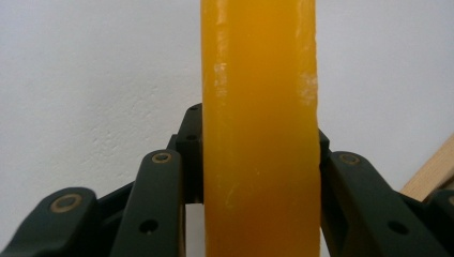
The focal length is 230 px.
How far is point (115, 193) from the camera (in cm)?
7.2
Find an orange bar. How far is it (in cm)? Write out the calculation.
Pixel: (262, 147)
Endpoints: (204, 129), (317, 127)
Span in pixels = √((317 - 204)² + (129 - 127)²) = 113 px
Real span ≈ 3.6 cm
Distance from the camera = focal length · real span / span in pixels = 230 · 3.6 / 113 = 7.3 cm
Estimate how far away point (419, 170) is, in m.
0.162
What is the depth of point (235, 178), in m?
0.070
